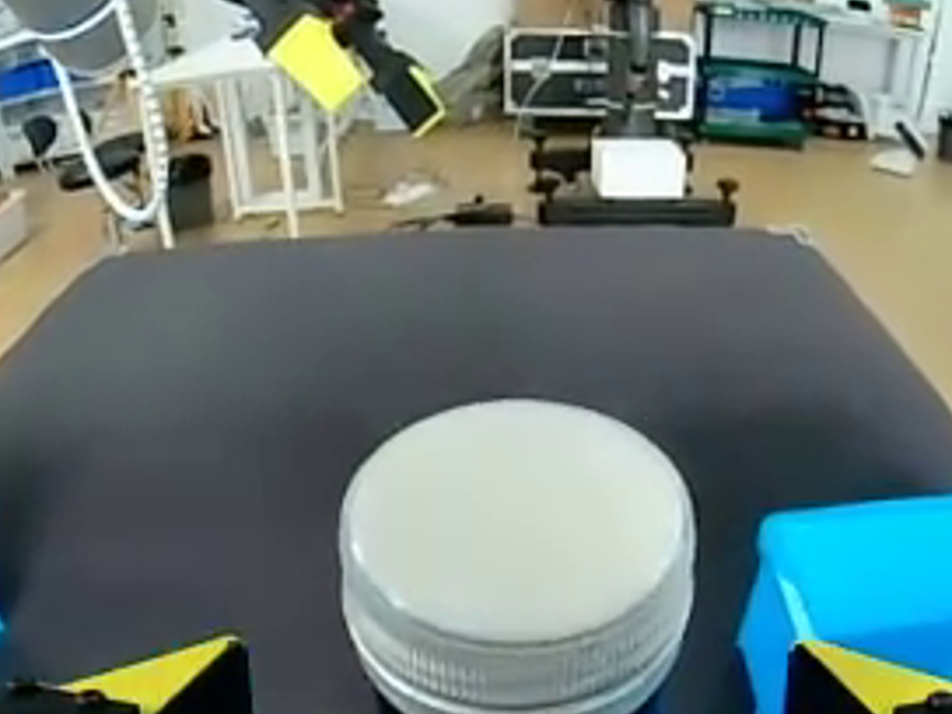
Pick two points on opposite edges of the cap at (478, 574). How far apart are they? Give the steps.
Physical size ≈ 3.6 cm
Edges: (344, 574), (691, 574)
Size in pixels = 691 - 344 = 347 px
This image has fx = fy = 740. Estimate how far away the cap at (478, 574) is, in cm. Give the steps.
Distance = focal length × physical size / size in pixels = 740 × 3.6 / 347 = 7.7 cm
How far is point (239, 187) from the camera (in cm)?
264.1
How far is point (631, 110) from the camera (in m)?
2.352
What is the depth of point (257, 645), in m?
0.286
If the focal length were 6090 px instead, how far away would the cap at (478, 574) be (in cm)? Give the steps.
Distance = focal length × physical size / size in pixels = 6090 × 3.6 / 347 = 63.2 cm
